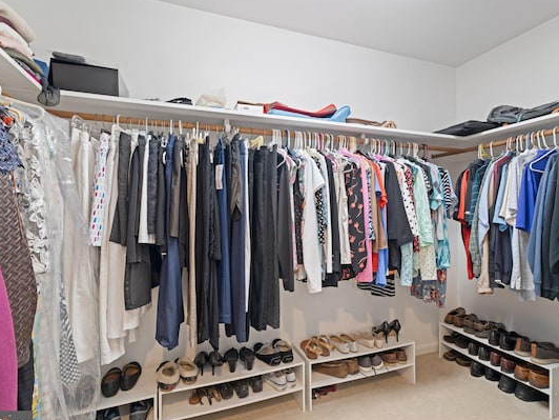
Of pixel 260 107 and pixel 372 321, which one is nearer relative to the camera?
pixel 260 107

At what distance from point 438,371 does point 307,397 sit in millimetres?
1127

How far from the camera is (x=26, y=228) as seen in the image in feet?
2.52

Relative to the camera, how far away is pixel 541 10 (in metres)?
1.86

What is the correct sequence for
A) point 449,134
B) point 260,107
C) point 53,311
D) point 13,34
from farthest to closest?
point 449,134 → point 260,107 → point 13,34 → point 53,311

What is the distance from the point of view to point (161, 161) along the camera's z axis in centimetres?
143

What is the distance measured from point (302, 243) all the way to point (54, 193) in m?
1.03

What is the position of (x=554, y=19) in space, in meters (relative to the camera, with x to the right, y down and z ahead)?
(1.87, -1.29, 1.93)

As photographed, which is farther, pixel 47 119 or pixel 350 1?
pixel 350 1

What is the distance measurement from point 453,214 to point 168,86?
204 centimetres

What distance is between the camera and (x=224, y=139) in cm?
153

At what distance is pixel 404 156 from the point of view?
6.51 ft

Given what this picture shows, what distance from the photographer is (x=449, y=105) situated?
105 inches

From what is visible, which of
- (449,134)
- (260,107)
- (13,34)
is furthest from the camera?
(449,134)

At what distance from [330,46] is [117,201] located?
6.19 feet

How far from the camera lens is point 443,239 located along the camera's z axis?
1.81m

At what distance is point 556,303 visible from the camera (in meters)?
1.92

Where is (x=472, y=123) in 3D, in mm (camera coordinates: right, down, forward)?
(1354, -603, 2028)

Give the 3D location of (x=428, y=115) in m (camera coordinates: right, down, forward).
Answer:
(1.32, -0.84, 2.58)

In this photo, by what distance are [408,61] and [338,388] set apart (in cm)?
265

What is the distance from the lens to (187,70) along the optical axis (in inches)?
77.9

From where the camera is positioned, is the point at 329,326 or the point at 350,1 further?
the point at 329,326

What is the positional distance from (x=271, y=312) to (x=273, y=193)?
1.87 ft
